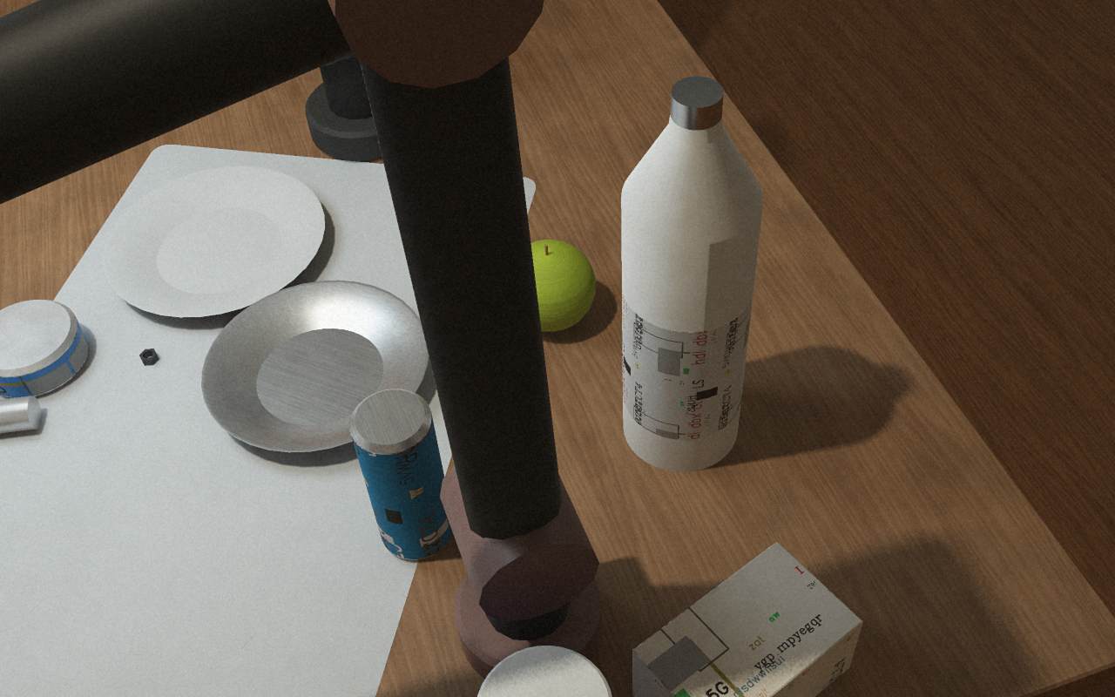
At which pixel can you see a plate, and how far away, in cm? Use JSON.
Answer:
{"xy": [310, 363], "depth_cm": 95.6}

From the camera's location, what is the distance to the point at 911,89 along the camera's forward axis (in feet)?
7.959

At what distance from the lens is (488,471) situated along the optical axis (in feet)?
1.996

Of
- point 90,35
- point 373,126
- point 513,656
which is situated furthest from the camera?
point 373,126

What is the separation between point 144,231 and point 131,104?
711 millimetres

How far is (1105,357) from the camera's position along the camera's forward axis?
6.311 ft

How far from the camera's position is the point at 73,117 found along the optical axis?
0.389 meters

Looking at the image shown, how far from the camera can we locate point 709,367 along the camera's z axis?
2.576 feet

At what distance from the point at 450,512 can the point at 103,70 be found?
1.242 ft

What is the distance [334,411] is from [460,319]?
16.81 inches

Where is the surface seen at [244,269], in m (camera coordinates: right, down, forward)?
(-0.277, -0.070, 1.034)

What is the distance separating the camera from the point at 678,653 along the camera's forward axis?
707mm

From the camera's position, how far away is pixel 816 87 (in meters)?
2.445

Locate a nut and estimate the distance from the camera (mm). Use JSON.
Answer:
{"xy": [148, 354], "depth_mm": 973}

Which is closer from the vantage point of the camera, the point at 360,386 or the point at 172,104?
the point at 172,104

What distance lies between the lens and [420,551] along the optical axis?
820 millimetres

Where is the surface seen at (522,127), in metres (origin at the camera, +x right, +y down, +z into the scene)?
(-0.035, -0.219, 1.156)

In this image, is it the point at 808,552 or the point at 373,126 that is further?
the point at 373,126

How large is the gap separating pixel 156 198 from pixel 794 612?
2.301ft
